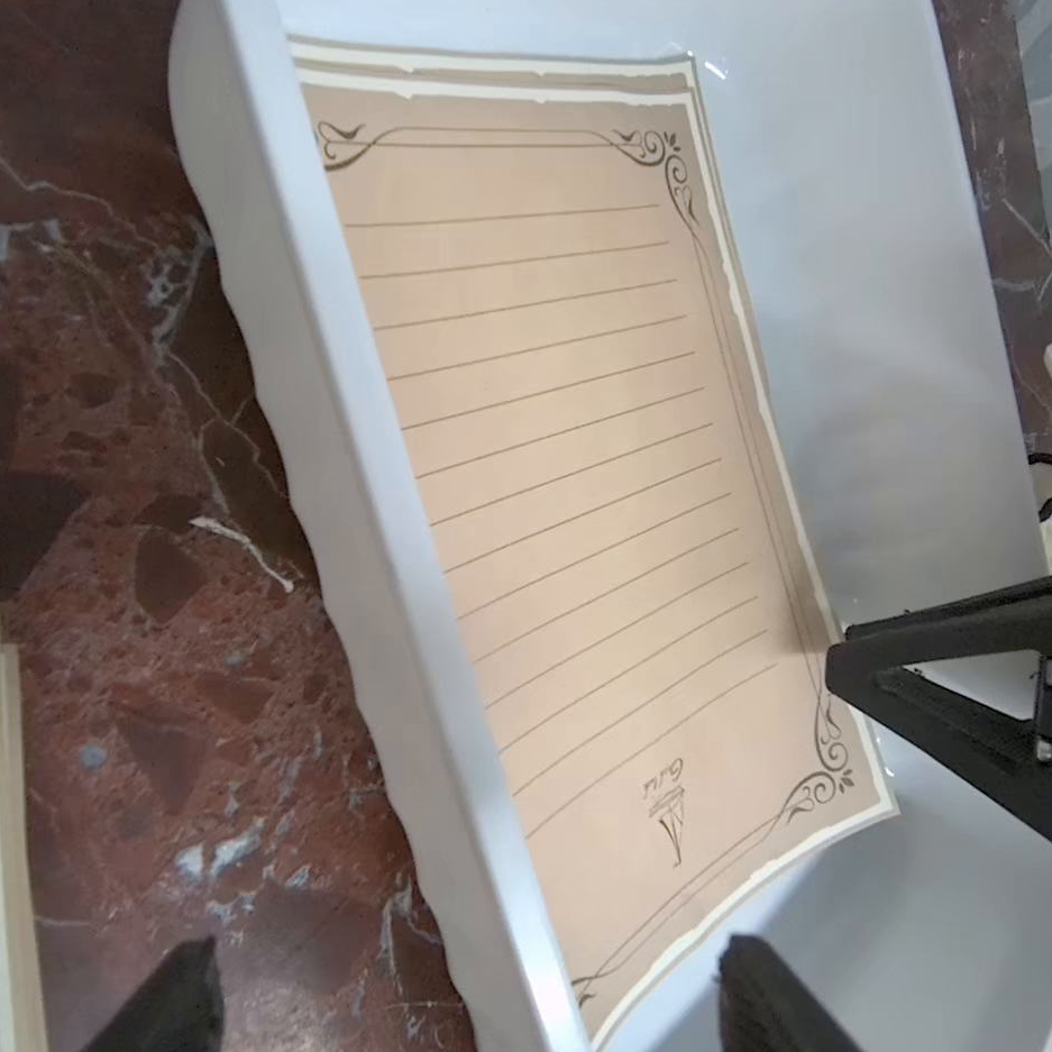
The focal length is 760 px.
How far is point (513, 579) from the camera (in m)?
0.211
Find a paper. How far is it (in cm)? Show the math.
Pixel: (523, 181)
Opposite edges: (489, 60), (739, 900)
Apparent span = √((739 − 489)² + (900 − 60)²) = 876 px
True span ≈ 26.2 cm
Depth = focal length × true span / apparent span = 760 × 26.2 / 876 = 22.7 cm
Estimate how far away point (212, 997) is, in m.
0.093
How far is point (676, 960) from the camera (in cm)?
24.0
